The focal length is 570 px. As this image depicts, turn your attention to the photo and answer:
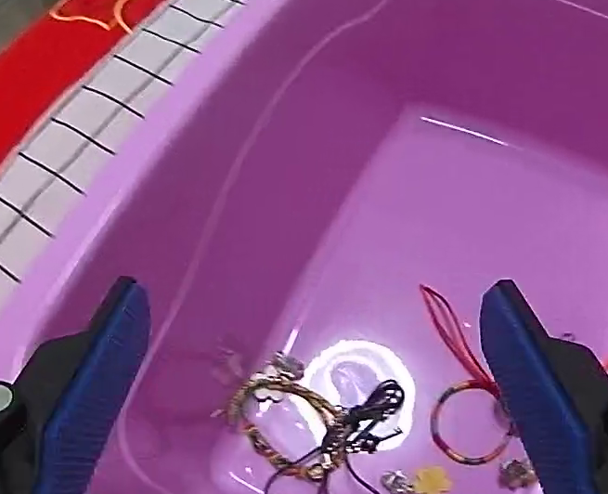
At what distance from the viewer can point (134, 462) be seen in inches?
7.09

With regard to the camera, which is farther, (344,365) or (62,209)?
(62,209)

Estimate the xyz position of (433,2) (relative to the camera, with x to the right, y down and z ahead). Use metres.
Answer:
(0.082, -0.153, 0.330)

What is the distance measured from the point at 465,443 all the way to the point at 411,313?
0.275 feet

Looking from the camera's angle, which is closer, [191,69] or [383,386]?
[191,69]

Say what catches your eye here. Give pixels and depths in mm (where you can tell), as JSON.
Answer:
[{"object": "yellow flower charm", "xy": [432, 484], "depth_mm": 283}, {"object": "braided bracelet", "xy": [288, 415]}, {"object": "coloured ring bracelet", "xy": [463, 424]}]

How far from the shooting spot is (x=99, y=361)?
92 millimetres

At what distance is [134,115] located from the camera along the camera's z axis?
1.351 ft

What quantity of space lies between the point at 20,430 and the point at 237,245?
166mm

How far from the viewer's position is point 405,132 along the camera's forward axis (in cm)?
39.5

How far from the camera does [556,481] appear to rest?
78 mm

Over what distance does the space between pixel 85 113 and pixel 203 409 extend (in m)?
0.27

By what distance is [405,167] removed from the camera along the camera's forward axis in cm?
38.2

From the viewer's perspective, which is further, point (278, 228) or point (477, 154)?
point (477, 154)

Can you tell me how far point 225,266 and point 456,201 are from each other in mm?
192

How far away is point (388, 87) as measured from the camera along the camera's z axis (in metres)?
0.36

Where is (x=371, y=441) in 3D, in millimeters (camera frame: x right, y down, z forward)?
(35, 106, 295)

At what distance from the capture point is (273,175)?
24.7cm
